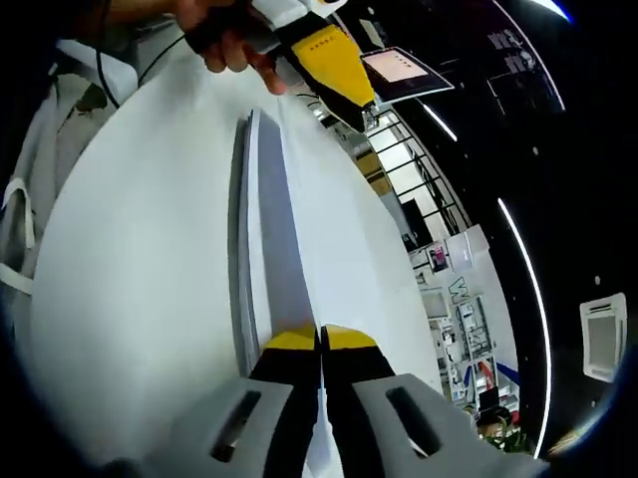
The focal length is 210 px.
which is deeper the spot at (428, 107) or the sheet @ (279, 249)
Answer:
spot at (428, 107)
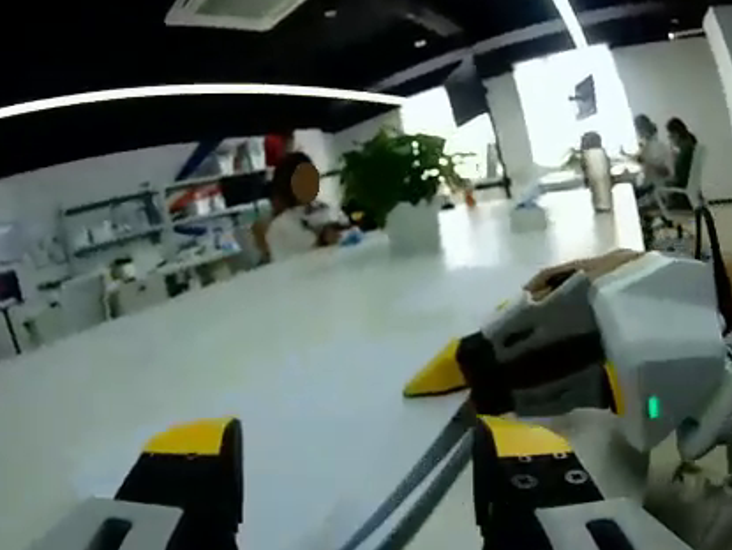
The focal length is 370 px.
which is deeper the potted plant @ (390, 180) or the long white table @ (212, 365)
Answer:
potted plant
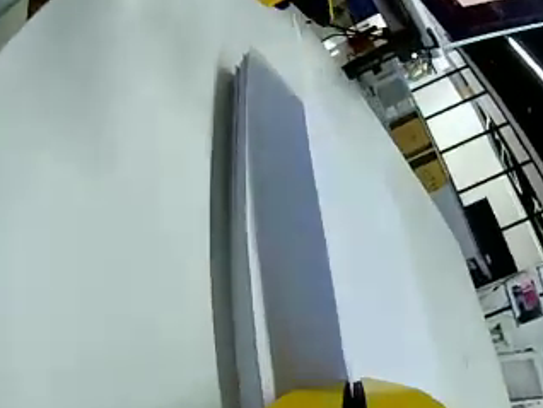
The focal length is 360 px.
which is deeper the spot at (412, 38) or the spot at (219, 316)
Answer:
spot at (412, 38)
